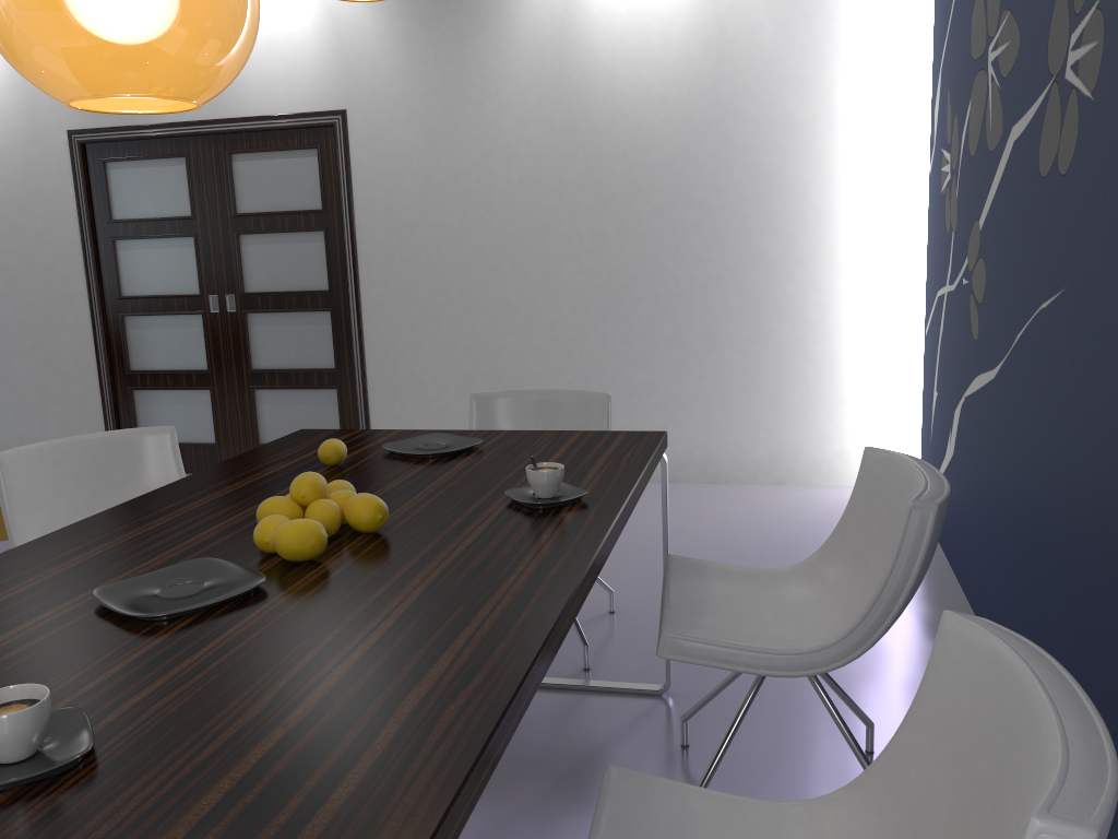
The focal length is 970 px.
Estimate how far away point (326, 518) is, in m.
1.81
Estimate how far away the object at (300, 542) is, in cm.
170.6
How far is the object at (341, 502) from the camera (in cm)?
192.6
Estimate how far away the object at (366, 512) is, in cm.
186.2
